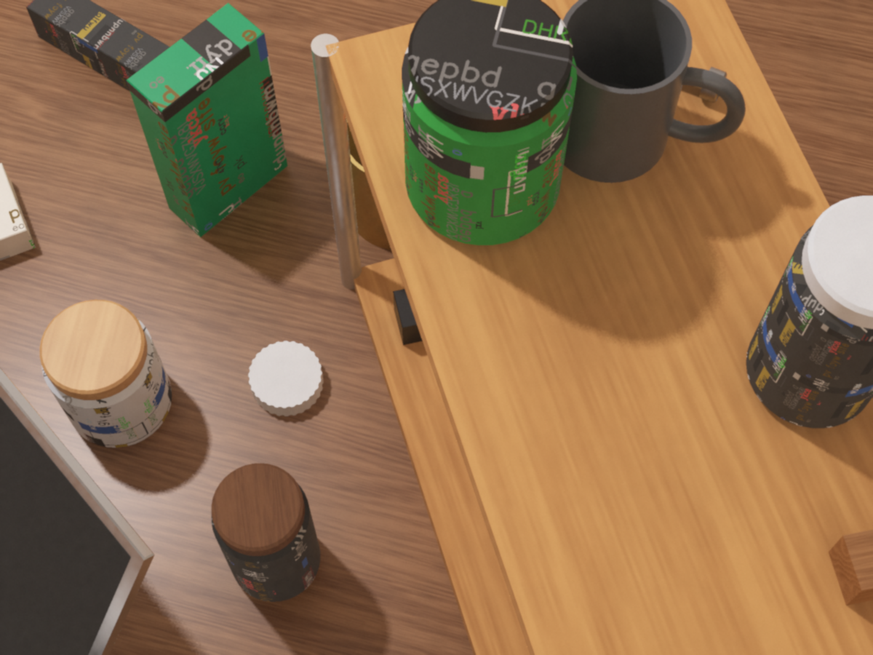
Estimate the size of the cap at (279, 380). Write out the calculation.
Actual span ≈ 5.5 cm
Edges: (251, 390), (321, 367)
Span in the image = √((321 − 251)² + (390 − 367)²) = 74 px
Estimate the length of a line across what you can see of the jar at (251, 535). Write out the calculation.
Actual span ≈ 6.2 cm
Edges: (219, 544), (312, 520)
Span in the image = √((312 − 219)² + (544 − 520)²) = 96 px
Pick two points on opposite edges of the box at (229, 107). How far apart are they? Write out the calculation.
Actual span ≈ 11.3 cm
Edges: (155, 164), (271, 76)
Span in the image = √((271 − 155)² + (164 − 76)²) = 146 px
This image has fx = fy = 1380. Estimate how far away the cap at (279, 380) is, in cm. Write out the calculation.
Depth = focal length × actual span ÷ span in the image = 1380 × 5.5 ÷ 74 = 102.6 cm
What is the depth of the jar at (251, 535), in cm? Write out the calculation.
Depth = focal length × actual span ÷ span in the image = 1380 × 6.2 ÷ 96 = 89.1 cm
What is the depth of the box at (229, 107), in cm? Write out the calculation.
Depth = focal length × actual span ÷ span in the image = 1380 × 11.3 ÷ 146 = 106.8 cm
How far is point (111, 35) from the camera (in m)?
1.156
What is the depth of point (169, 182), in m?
1.074
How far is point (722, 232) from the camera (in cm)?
77.5
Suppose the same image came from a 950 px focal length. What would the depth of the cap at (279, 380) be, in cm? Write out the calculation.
Depth = focal length × actual span ÷ span in the image = 950 × 5.5 ÷ 74 = 70.6 cm
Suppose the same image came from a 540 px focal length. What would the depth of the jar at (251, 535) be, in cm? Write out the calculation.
Depth = focal length × actual span ÷ span in the image = 540 × 6.2 ÷ 96 = 34.9 cm
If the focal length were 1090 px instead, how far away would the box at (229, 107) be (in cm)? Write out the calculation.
Depth = focal length × actual span ÷ span in the image = 1090 × 11.3 ÷ 146 = 84.4 cm
